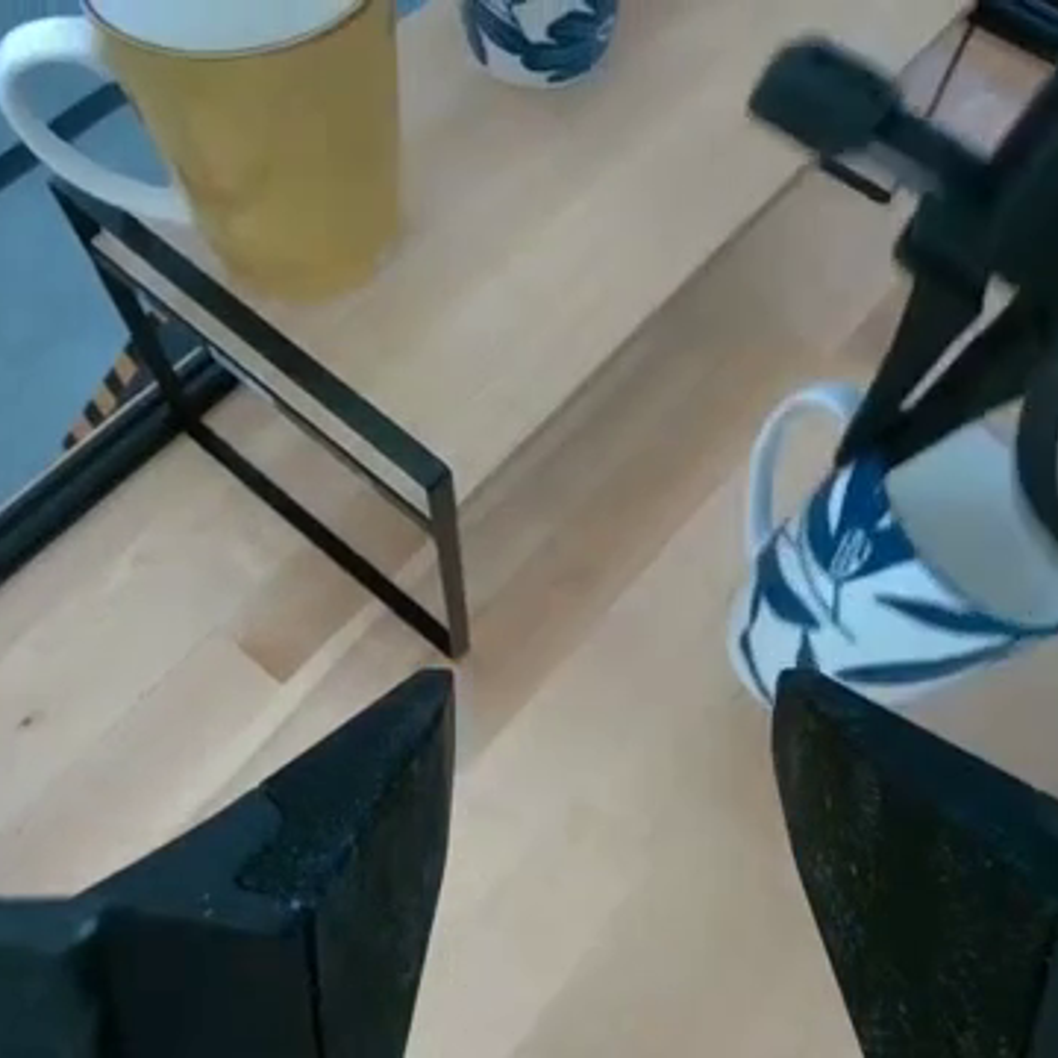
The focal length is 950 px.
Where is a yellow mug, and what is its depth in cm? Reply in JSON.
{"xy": [257, 77], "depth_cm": 28.5}
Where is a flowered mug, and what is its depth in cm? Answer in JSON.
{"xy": [915, 577], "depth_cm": 29.3}
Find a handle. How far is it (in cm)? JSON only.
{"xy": [54, 42], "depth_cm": 29.6}
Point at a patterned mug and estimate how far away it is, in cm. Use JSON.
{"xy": [518, 48], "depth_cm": 41.8}
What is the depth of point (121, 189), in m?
0.346
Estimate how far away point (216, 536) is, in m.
0.500
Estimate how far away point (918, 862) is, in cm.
7.3
